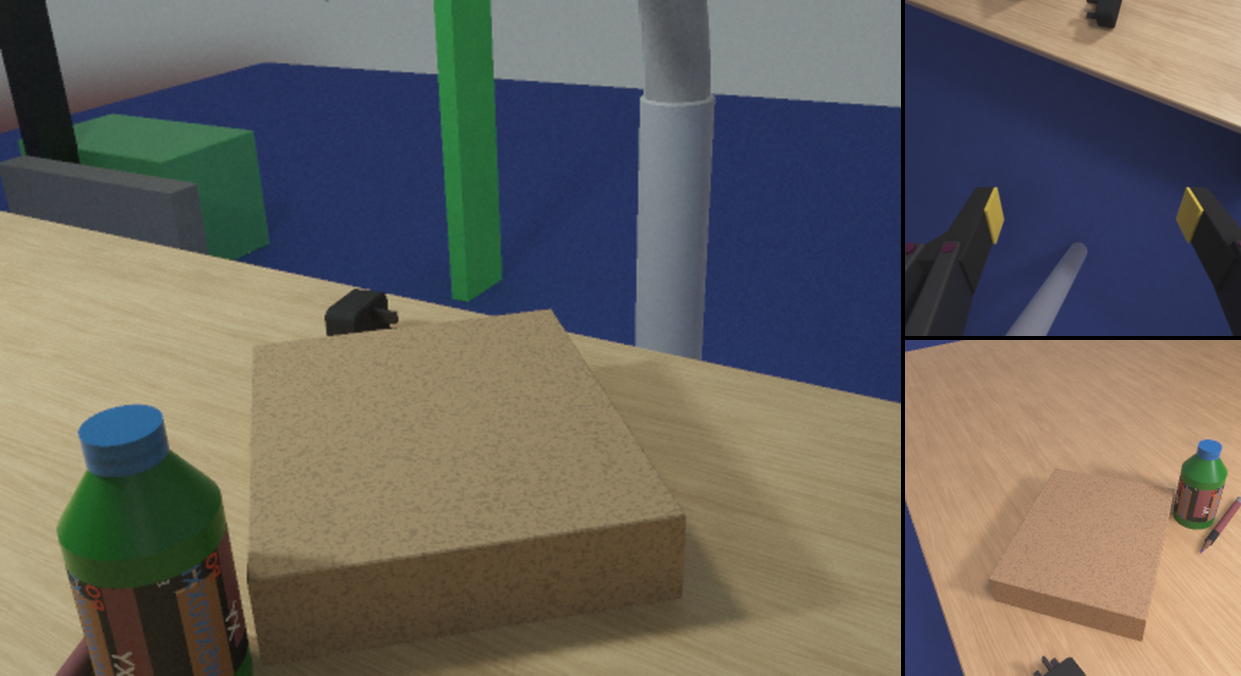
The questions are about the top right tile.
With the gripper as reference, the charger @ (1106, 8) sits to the right.
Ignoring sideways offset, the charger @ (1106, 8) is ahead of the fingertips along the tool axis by 27.2 centimetres.
